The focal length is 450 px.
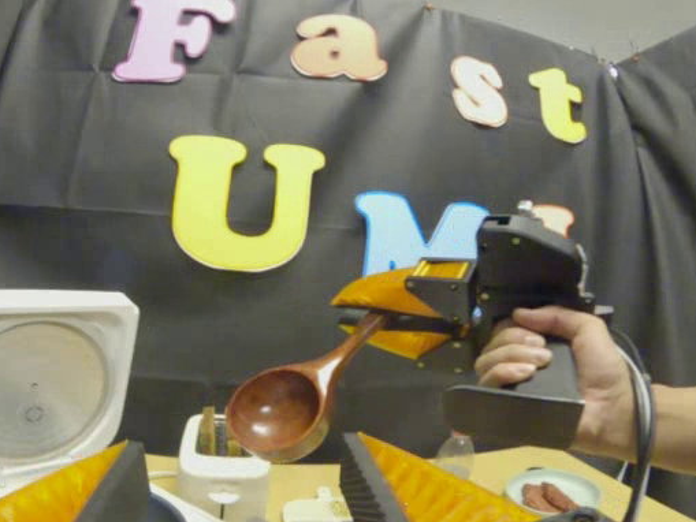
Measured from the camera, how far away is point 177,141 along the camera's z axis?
38.15 inches

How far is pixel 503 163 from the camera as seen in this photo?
120.5 centimetres

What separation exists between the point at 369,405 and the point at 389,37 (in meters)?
1.175

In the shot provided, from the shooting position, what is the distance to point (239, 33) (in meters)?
1.050

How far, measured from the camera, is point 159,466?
81.6cm

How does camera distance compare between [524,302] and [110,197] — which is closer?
[524,302]

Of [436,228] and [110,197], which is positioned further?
[436,228]

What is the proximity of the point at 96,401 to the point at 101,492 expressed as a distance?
0.474 m

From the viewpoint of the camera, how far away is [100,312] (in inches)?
17.38

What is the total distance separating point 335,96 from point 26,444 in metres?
1.108

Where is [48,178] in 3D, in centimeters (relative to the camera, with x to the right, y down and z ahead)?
(-71.4, -23.5, 85.8)

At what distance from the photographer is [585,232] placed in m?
1.257

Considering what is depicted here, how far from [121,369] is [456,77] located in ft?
4.028

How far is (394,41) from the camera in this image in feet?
3.809

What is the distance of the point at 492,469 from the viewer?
38.44 inches

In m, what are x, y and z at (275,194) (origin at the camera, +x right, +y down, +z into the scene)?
(-0.173, -0.184, 1.039)

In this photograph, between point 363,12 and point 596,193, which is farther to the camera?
point 596,193

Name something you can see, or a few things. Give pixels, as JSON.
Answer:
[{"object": "wooden spoon", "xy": [290, 406]}]
